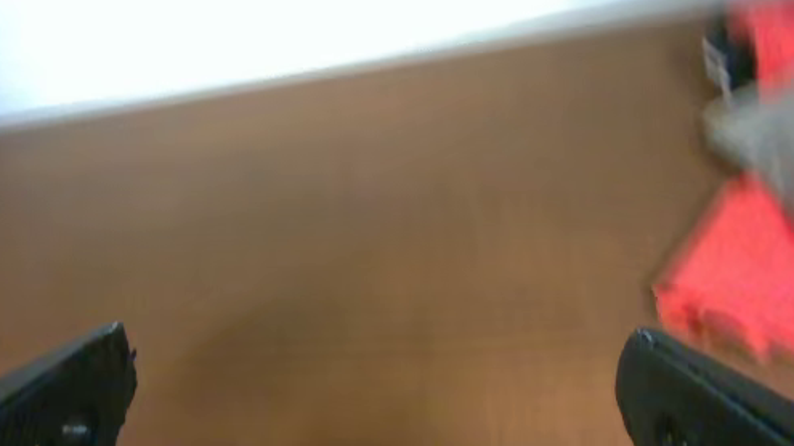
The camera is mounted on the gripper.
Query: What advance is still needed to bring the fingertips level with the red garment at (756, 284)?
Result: Around 14.9cm forward.
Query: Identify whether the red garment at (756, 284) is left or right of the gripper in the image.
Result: Right!
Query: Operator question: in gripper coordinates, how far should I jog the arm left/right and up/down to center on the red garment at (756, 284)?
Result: Move 19.9cm right and 10.1cm down.
